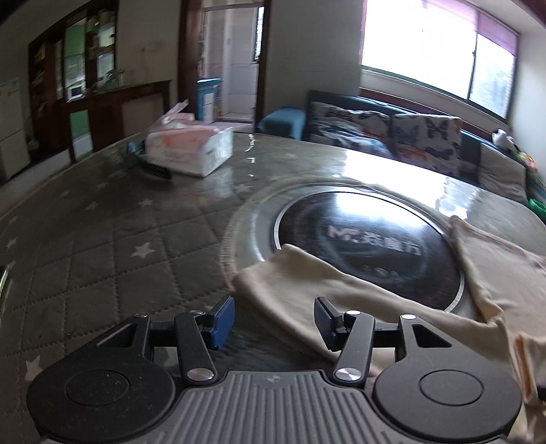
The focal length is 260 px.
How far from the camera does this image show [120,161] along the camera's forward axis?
1.341ft

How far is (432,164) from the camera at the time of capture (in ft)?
5.18

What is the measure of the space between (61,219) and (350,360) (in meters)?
0.37

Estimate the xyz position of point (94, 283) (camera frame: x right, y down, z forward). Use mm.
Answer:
(-160, 38, 180)

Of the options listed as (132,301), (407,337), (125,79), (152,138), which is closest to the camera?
(407,337)

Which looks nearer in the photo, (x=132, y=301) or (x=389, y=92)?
(x=132, y=301)

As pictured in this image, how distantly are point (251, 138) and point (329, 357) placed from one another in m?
0.50

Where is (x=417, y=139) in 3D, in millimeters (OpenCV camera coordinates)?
(1080, -767, 1578)

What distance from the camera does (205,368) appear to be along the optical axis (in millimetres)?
65

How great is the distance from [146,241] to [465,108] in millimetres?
3130

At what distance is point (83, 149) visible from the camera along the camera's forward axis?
8.048ft

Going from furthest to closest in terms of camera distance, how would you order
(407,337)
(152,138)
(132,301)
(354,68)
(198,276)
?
(354,68) → (152,138) → (198,276) → (132,301) → (407,337)

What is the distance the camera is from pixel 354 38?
1444mm

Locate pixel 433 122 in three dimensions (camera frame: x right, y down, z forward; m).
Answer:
(1.210, -0.905, 1.493)

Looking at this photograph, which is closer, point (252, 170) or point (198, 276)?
point (198, 276)

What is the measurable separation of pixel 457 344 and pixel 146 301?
0.20 meters

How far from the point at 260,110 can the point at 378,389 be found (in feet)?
7.32

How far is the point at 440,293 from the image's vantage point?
0.21 meters

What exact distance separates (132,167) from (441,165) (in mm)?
1986

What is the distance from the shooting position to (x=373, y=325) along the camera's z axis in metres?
0.09

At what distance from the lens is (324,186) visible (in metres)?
0.36

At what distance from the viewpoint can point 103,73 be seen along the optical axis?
1947 mm
